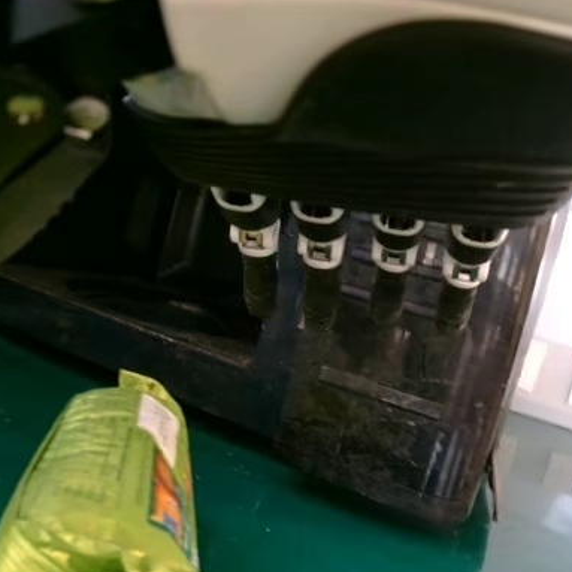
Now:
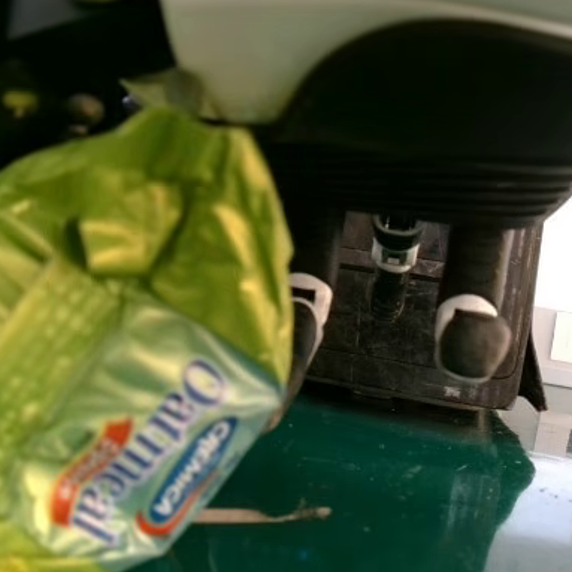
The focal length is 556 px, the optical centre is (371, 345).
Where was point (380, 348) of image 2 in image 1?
[353, 457]
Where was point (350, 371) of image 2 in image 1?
[327, 471]
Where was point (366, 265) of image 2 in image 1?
[349, 385]
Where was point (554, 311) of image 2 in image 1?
out of view
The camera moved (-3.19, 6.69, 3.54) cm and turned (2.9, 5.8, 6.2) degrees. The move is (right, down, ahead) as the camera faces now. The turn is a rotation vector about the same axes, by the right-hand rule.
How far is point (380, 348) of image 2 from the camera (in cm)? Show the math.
In image 1: (353, 457)
Lens distortion: small
Without the rotation = (353, 457) rotated by (-2.9, -5.8, -6.2) degrees = (310, 492)
Disparity in y = 492 - 348 = 144 px
Pixels from centre = 492 - 345 = 147 px
Depth = (focal length × move down - pixels from centre × move ahead) / disparity = (556 × 6.69 - 147 × 3.54) / 144 = (3719.64 - 520.38) / 144 = 3199.26 / 144 = 22.2 cm
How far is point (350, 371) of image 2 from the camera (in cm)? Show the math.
In image 1: (327, 471)
Lens distortion: small
Without the rotation = (327, 471) rotated by (-2.9, -5.8, -6.2) degrees = (285, 510)
Disparity in y = 510 - 371 = 139 px
Pixels from centre = 510 - 345 = 165 px
Depth = (focal length × move down - pixels from centre × move ahead) / disparity = (556 × 6.69 - 165 × 3.54) / 139 = (3719.64 - 584.1) / 139 = 3135.54 / 139 = 22.6 cm
